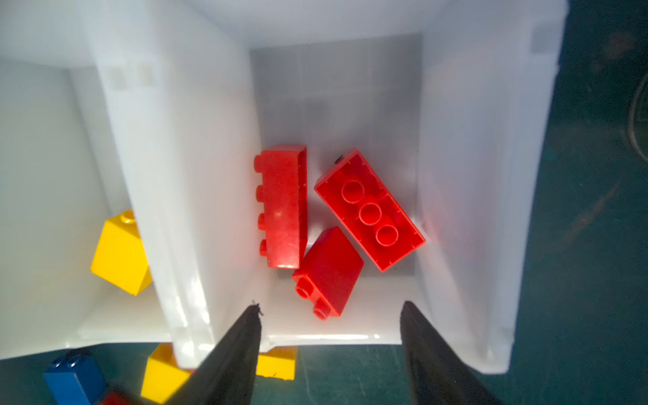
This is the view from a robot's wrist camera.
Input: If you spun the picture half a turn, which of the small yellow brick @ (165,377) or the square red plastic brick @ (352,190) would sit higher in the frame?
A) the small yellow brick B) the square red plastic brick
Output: A
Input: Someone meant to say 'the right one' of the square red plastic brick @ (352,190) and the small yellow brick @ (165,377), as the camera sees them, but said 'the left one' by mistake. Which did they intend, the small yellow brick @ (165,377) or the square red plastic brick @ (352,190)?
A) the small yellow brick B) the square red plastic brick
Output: B
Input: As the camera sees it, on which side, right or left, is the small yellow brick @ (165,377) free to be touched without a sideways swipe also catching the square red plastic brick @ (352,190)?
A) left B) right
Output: A
